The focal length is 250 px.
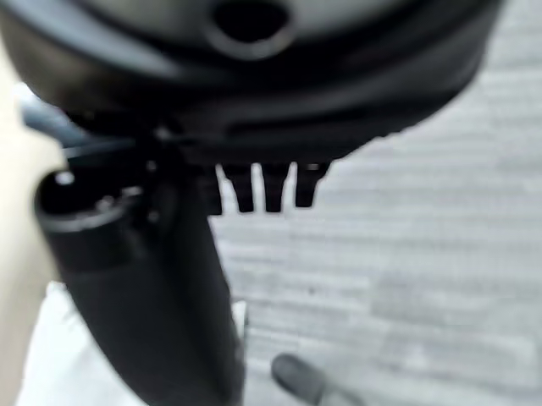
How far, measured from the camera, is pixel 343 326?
0.56m

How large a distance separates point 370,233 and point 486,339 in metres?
0.29

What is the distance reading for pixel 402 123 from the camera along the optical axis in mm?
60

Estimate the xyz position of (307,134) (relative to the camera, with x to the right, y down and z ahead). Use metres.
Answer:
(0.009, -0.018, 0.061)

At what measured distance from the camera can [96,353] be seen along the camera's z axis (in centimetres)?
41.8

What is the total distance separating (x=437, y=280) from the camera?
1.796ft

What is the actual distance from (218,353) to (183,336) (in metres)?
0.02

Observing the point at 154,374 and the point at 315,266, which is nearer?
the point at 154,374

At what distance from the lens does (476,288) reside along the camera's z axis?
525 mm

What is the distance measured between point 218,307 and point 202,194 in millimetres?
35

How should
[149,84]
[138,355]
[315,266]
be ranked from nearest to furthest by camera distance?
[149,84]
[138,355]
[315,266]

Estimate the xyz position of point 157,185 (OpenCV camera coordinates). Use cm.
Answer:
(-2.6, -0.6, 5.9)

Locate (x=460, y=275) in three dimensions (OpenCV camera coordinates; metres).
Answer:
(0.402, 0.135, 0.540)

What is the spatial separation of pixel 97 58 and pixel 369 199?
2.192 feet

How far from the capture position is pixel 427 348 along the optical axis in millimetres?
512

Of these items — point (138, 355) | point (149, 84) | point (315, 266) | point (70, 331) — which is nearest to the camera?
point (149, 84)

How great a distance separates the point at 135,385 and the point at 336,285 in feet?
1.88

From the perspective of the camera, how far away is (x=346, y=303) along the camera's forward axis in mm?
578

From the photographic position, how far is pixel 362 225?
2.067 ft

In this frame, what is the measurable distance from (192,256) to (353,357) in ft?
1.94

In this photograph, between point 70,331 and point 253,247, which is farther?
point 253,247

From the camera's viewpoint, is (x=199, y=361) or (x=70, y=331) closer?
(x=199, y=361)

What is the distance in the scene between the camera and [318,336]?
22.49 inches
